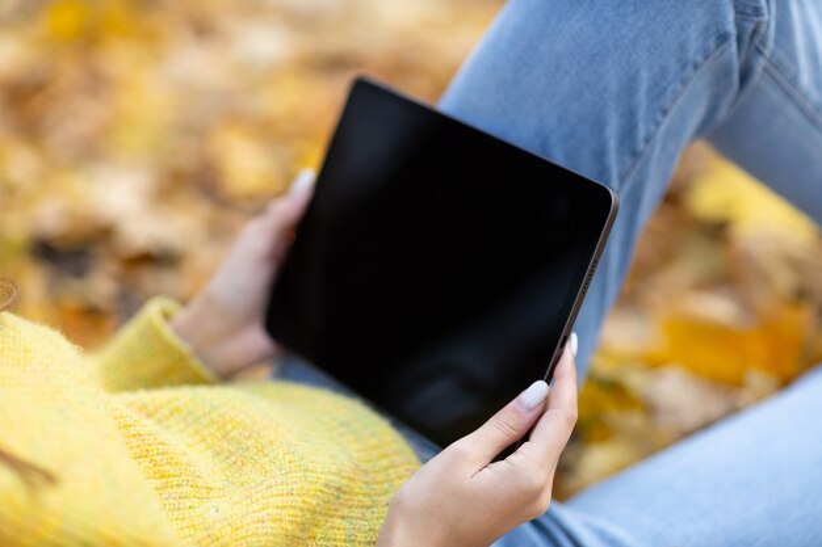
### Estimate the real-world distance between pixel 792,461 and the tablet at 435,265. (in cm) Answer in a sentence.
The straight-line distance between pixel 792,461 and the tablet at 435,265 is 24.2 cm.

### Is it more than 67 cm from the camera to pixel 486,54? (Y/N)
Y

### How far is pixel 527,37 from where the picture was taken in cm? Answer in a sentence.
The scene depth at pixel 527,37 is 82.0 cm.

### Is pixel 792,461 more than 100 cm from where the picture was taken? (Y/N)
N

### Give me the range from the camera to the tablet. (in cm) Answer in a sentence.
The tablet has a depth from the camera of 81.1 cm.

